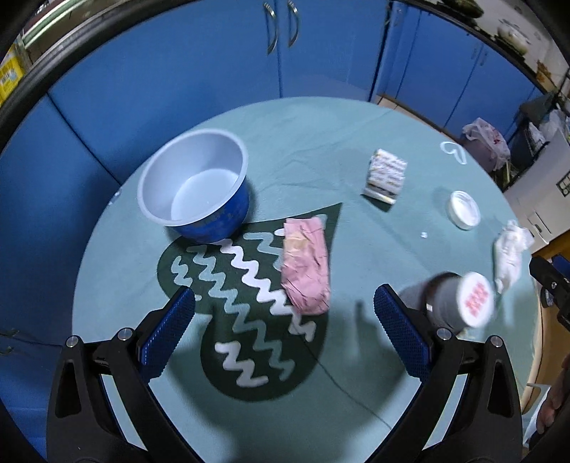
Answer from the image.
### Please tell me whether point (328, 76) or point (181, 230) is farther from the camera.
point (328, 76)

### Say whether point (452, 106) sits closer to the lens than point (436, 243) does. (yes/no)
No

### Is point (134, 181) nearer to the camera than point (250, 415), or the other way round?
point (250, 415)

### I need the actual distance from point (181, 230) to point (452, 106), not the on-screen one. Use centimetres.
152.6

### How far away from the viewer does point (205, 314) sit? Use centimetres.
14.8

